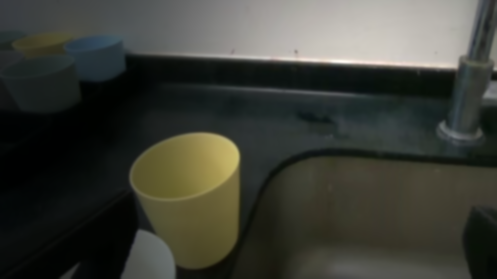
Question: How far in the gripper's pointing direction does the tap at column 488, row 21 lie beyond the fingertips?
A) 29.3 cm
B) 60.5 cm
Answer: A

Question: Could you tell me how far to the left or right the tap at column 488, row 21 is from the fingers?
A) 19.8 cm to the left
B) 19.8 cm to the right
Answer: B

